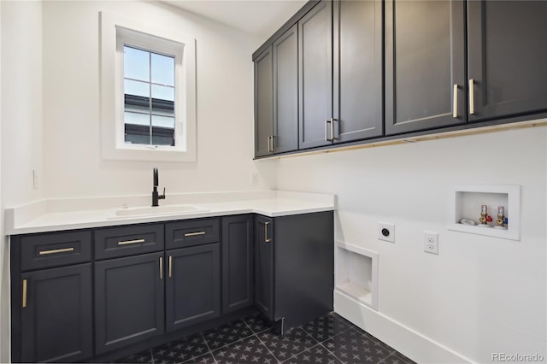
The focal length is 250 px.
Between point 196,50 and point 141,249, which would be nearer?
point 141,249

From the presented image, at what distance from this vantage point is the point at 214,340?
1741 mm

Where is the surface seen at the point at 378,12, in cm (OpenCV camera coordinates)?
(59, -95, 139)

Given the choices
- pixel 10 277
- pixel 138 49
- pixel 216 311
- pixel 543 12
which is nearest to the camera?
pixel 543 12

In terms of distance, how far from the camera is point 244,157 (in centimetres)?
262

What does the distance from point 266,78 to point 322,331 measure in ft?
7.37

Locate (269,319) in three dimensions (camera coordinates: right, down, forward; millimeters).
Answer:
(-28, 1006, 1816)

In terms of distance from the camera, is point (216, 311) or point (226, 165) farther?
point (226, 165)

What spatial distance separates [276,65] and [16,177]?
1989 millimetres

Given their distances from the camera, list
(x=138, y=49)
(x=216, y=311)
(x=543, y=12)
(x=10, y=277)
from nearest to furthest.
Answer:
(x=543, y=12) < (x=10, y=277) < (x=216, y=311) < (x=138, y=49)

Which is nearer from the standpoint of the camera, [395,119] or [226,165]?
[395,119]

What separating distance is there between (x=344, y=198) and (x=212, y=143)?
4.39 ft

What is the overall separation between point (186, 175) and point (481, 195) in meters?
2.13

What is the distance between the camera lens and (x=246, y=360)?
5.08 feet

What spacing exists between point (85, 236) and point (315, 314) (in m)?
1.71

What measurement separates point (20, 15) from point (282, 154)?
6.05 feet

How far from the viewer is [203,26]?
239cm

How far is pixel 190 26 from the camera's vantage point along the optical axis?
2.32 m

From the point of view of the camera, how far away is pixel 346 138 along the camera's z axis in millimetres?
1591

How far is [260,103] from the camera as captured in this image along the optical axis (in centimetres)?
255

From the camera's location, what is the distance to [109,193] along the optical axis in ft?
6.48

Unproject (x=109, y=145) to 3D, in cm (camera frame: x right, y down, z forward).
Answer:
(-128, -28, 195)

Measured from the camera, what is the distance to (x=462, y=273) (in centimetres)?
136
